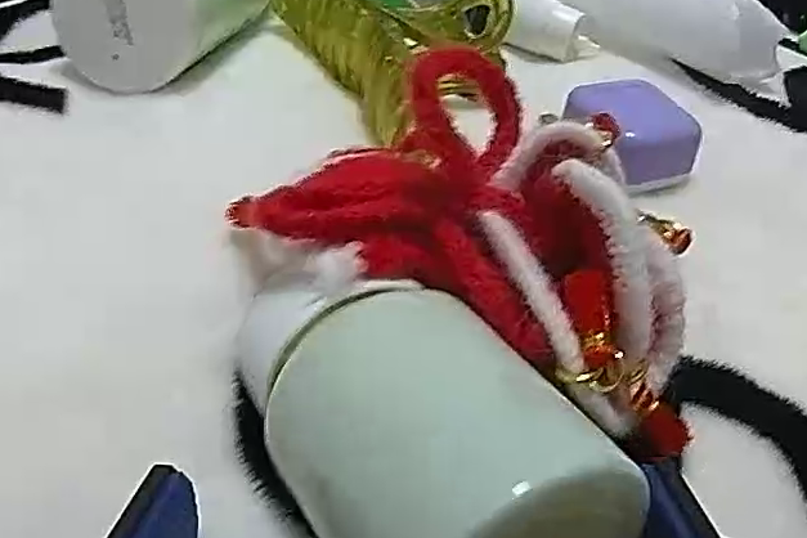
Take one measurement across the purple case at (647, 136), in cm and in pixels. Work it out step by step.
Physical size ≈ 3.5 cm
Edges: (600, 81), (685, 181)
Size in the image = √((685 - 600)² + (181 - 81)²) = 131 px
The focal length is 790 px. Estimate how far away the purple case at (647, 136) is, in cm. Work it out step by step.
Distance = focal length × physical size / size in the image = 790 × 3.5 / 131 = 21.1 cm
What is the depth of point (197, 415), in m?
0.134
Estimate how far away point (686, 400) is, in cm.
14.8
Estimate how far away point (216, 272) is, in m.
0.158
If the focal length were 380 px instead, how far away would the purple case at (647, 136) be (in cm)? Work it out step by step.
Distance = focal length × physical size / size in the image = 380 × 3.5 / 131 = 10.2 cm
